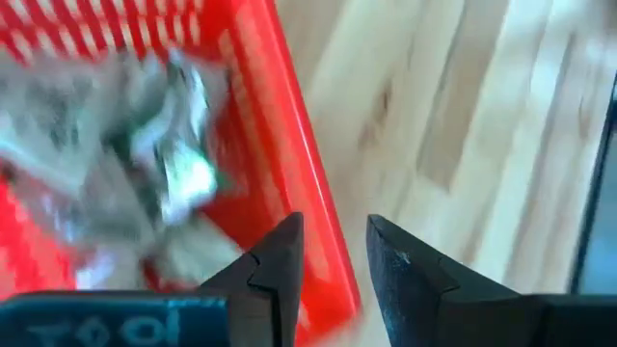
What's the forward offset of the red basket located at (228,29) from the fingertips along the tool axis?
2.3 inches.

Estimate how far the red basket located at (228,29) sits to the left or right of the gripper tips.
1.9 inches left.

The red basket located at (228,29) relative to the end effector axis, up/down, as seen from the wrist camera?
2.8 inches up.

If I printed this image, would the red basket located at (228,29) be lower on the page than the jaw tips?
No.

